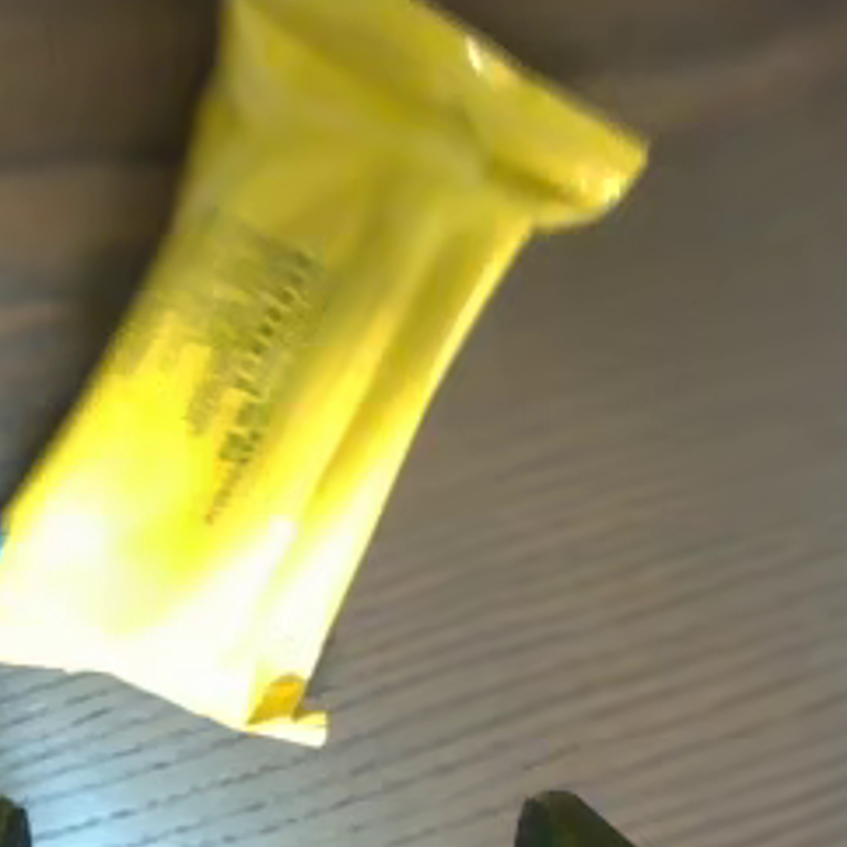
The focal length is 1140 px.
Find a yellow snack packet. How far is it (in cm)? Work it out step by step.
Position in the image: (390, 155)
Edges: (130, 681), (457, 27)
Size in the image = √((457 − 130)² + (681 − 27)²) = 731 px
True size ≈ 11.1 cm
Depth = focal length × true size / size in the image = 1140 × 11.1 / 731 = 17.3 cm
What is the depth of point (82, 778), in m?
0.191
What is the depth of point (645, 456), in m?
0.199
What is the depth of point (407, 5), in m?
0.172
